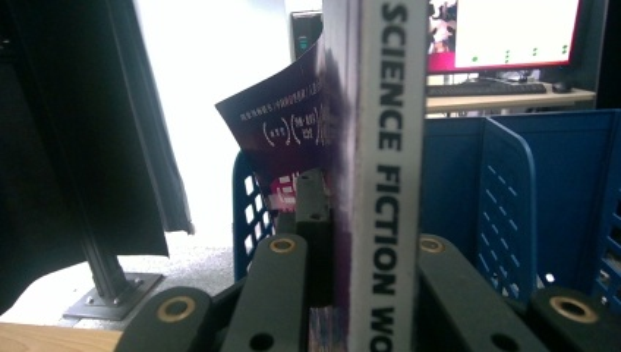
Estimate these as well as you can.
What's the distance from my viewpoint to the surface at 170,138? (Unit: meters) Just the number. 1.77
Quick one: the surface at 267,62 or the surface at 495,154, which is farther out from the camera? surface at 267,62
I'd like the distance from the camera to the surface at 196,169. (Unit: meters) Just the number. 1.81
